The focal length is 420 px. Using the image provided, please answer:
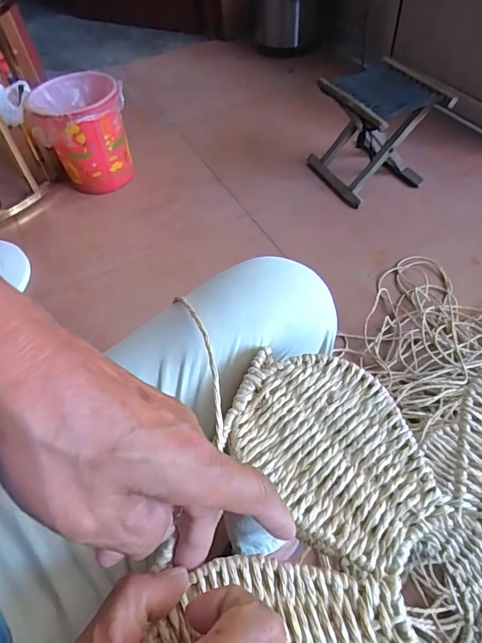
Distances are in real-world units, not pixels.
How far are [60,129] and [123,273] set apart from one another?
0.40 meters

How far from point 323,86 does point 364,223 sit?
1.210 ft

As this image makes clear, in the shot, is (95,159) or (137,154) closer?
(95,159)

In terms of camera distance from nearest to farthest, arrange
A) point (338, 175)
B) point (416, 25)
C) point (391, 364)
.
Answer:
point (391, 364) → point (338, 175) → point (416, 25)

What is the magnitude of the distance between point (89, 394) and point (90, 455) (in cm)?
2.4

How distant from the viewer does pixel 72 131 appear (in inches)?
42.72

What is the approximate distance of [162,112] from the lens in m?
1.52

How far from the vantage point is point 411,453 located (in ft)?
0.89

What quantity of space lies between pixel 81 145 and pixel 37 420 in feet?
3.77

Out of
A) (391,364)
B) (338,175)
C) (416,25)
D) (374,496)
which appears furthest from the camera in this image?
(416,25)

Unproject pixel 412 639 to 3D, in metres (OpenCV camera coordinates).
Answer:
(0.089, 0.166, 0.216)

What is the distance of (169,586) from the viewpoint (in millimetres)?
219

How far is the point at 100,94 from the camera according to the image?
3.787 feet

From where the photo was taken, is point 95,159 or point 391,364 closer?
point 391,364

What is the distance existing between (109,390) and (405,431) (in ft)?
0.66

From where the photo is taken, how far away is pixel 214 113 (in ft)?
5.14

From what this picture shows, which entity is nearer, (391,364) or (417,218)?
(391,364)

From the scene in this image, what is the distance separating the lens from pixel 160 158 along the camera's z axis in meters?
1.33

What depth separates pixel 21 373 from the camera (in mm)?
159

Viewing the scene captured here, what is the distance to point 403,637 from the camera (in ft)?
0.71

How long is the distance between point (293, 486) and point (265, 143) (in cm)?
130.2

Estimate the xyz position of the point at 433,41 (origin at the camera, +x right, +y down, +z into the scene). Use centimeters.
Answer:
(66.0, -95.8, 142.3)

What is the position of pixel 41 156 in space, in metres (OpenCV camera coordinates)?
(-0.618, -0.511, 1.285)
